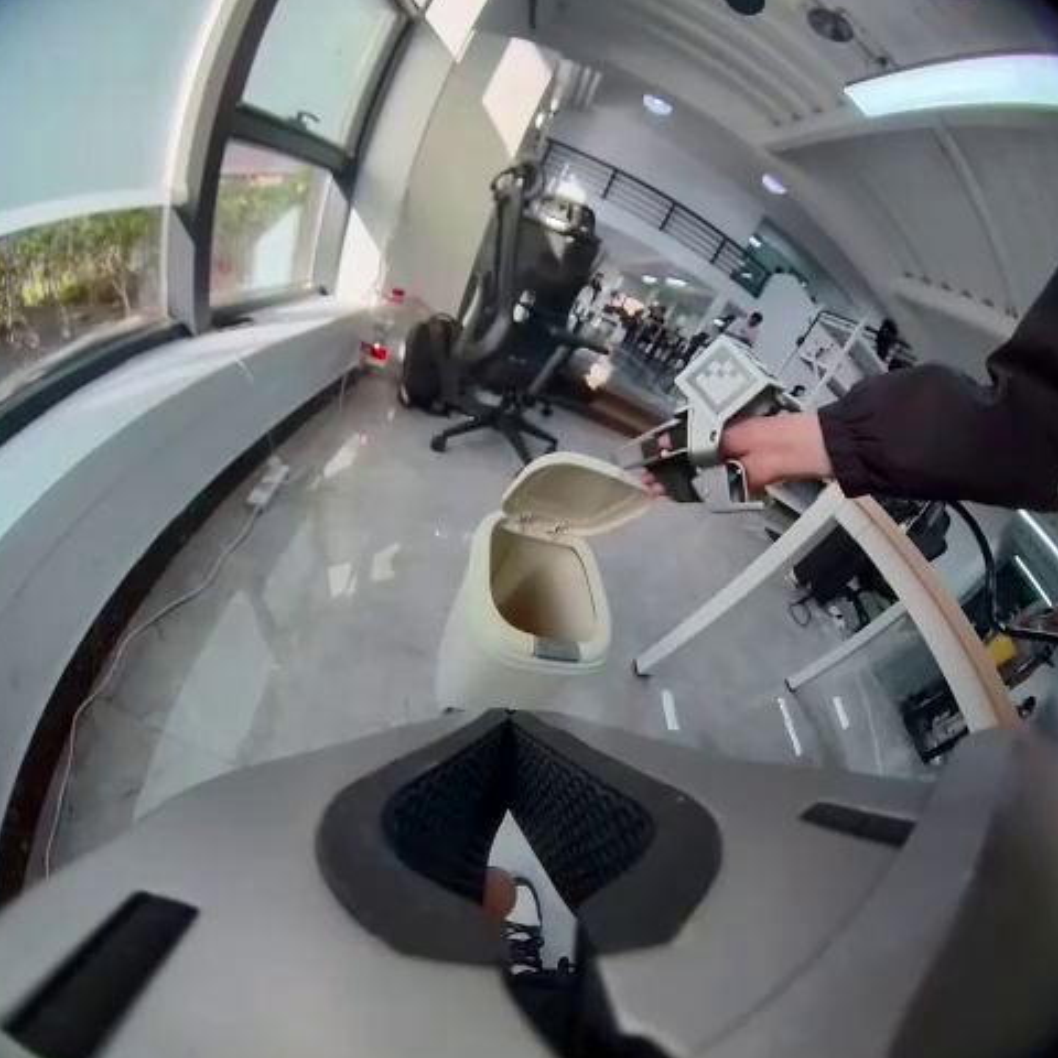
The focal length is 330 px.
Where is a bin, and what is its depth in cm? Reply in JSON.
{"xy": [536, 642], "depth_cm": 41.7}
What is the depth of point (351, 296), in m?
1.333
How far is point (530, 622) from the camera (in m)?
0.732
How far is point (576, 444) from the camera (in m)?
1.941
